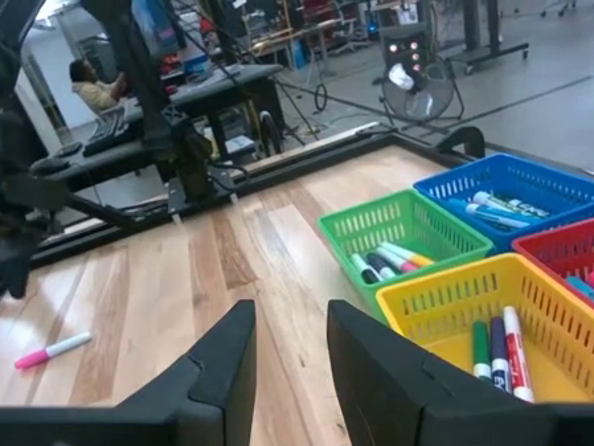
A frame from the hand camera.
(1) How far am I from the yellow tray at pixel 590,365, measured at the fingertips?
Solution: ~10.2 in
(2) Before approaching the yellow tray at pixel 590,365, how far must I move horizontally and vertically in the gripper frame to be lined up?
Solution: right 7.9 in, then down 4.3 in
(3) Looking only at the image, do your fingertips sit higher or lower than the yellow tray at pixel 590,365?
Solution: higher
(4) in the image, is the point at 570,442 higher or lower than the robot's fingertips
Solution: lower
